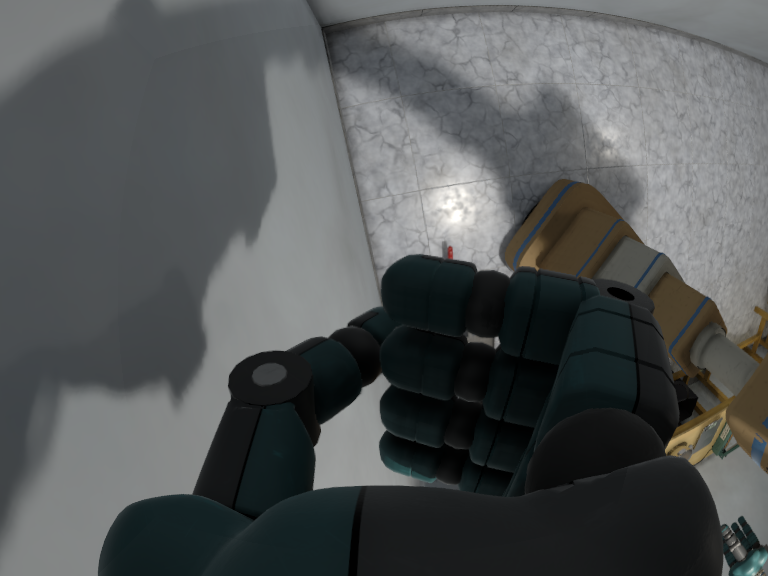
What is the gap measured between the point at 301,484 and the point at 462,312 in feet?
0.23

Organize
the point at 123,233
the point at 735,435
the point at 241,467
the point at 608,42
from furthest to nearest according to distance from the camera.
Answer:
the point at 608,42, the point at 735,435, the point at 123,233, the point at 241,467

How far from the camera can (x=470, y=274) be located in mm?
104

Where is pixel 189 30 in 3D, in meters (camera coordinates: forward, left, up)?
(0.193, 0.163, 0.216)

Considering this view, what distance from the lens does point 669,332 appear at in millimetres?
660

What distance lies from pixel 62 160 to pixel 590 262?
4.032 ft

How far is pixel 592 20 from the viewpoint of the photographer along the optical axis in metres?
1.01

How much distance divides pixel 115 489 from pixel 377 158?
1.36 metres

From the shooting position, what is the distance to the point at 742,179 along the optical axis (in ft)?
4.04

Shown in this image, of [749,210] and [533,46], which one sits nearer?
[533,46]

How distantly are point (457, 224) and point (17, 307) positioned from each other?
1.44m

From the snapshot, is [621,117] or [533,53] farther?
[621,117]

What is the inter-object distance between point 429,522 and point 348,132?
4.614 feet

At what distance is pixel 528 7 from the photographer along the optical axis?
3.197 feet

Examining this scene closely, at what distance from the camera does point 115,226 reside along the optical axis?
130 millimetres

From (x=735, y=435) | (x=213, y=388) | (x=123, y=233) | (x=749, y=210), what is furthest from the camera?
(x=749, y=210)

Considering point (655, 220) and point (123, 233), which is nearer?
point (123, 233)

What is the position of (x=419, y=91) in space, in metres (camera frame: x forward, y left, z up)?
(1.199, -0.142, 0.787)

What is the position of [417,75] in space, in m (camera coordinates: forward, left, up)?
(1.172, -0.134, 0.851)

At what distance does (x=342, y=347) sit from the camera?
0.13 m

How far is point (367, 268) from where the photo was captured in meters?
1.21

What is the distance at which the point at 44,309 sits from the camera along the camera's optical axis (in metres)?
0.08

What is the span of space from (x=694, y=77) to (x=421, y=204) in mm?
1795
